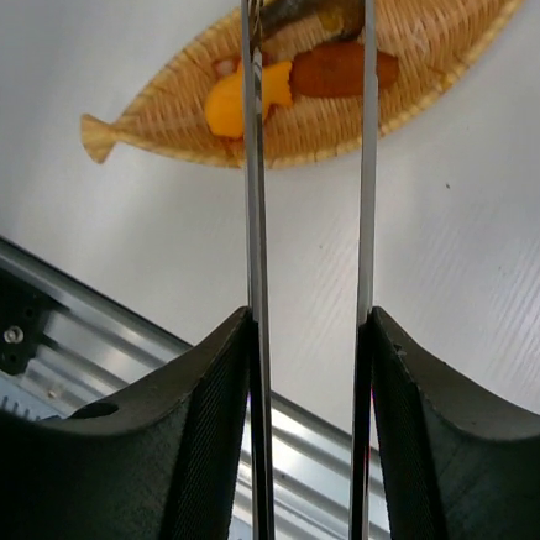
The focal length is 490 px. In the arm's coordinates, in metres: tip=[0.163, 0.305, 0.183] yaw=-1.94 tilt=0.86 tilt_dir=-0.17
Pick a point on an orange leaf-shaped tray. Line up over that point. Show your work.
Orange leaf-shaped tray: pixel (442, 3)
Spot straight below the gripper: (370, 269)
Error right in the image ≈ 0.044 m
Error up in the image ≈ 0.157 m
Image right, in the arm's axes = (cos(yaw), sin(yaw)) = (cos(-1.94), sin(-1.94)) = (-0.361, -0.933)
Image up, in the arm's axes = (-sin(yaw), cos(yaw)) = (0.933, -0.361)
Move = error right × image right + error up × image up = 0.044 × (-0.361, -0.933) + 0.157 × (0.933, -0.361) = (0.131, -0.098) m
Target = tip + move = (0.163, 0.305) + (0.131, -0.098) = (0.294, 0.207) m
Length of the move = √(0.131² + (-0.098)²) = 0.164 m
Lined up before the move (within 0.02 m)? 0.164 ≥ 0.02, so no
